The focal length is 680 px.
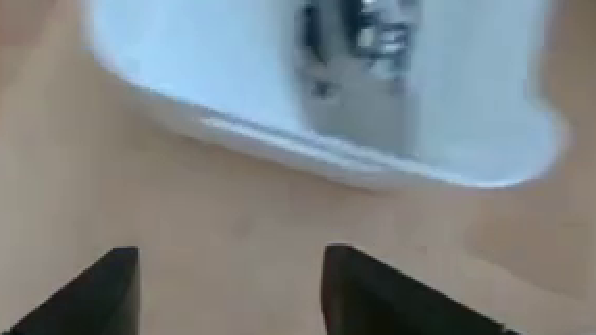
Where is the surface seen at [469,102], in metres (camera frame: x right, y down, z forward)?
(0.061, -0.024, 0.264)

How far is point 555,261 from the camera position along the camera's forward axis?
28.6 centimetres

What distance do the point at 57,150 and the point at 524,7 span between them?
175mm

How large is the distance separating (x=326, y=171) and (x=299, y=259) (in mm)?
36

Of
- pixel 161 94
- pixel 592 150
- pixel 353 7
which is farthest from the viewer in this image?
pixel 592 150

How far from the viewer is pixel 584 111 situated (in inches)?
11.79

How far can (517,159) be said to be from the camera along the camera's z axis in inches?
8.34

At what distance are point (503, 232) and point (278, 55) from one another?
11.2cm

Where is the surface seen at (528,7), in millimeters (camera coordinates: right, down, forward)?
(74, -53, 242)

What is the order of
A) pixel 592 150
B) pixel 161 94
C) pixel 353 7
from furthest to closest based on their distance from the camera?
pixel 592 150
pixel 353 7
pixel 161 94

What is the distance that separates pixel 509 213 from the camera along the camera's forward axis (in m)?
0.29

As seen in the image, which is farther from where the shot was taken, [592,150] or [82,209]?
[592,150]

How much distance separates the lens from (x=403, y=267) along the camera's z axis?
10.77 inches

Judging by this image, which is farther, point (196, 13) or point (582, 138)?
point (582, 138)

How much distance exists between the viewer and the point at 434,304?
0.09 m

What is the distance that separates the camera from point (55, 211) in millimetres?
250

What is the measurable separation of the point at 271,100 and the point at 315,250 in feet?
0.20

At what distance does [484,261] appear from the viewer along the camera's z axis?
0.28 m

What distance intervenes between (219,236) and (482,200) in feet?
0.34

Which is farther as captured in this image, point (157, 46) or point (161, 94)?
point (157, 46)

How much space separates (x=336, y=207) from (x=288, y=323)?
0.160 feet

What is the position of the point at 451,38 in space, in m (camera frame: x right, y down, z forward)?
(0.060, -0.052, 0.290)

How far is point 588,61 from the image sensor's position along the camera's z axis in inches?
11.96
